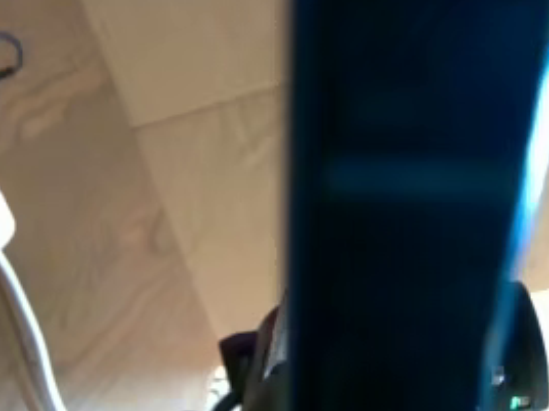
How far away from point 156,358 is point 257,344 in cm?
58.3

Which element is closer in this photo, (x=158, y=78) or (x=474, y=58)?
(x=474, y=58)

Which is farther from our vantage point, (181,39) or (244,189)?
(244,189)

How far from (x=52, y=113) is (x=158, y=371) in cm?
34.1

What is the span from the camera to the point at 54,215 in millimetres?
725

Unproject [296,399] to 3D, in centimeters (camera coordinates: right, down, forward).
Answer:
(0.2, 1.8, 6.1)

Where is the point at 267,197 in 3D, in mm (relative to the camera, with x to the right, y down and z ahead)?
(-8, -13, 993)

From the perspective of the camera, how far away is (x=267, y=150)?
965 millimetres

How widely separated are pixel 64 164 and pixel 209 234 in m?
0.30

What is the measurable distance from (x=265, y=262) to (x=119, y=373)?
321 millimetres

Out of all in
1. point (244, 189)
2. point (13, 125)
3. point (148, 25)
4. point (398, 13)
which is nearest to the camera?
point (398, 13)

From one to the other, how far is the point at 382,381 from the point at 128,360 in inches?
30.42

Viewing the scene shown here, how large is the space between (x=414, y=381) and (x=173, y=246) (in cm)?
97.4

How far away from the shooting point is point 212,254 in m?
1.04

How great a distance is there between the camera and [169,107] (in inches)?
37.79

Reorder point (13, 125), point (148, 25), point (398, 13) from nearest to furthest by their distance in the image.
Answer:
point (398, 13) < point (13, 125) < point (148, 25)

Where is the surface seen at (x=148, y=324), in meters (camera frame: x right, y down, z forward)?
(-0.157, 0.150, 0.869)

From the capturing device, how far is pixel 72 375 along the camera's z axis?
0.68 meters

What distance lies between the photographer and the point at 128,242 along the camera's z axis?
34.61 inches

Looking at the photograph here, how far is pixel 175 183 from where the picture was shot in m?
1.00

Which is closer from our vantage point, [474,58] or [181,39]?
[474,58]

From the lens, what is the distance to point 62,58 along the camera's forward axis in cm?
83.5

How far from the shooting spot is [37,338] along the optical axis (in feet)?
2.01
